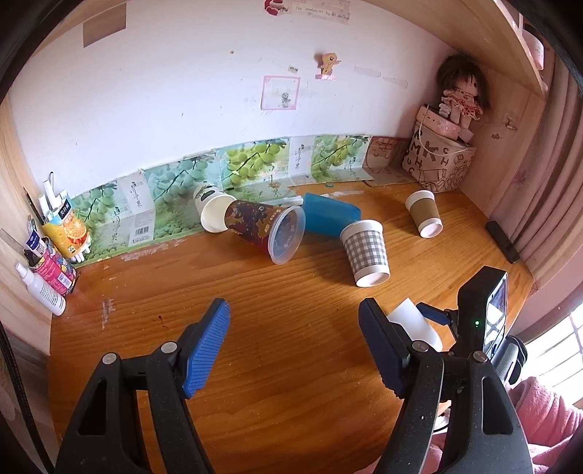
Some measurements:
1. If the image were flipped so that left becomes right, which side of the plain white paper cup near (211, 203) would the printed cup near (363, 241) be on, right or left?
left
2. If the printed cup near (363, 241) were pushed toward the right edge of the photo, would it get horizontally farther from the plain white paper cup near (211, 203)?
yes
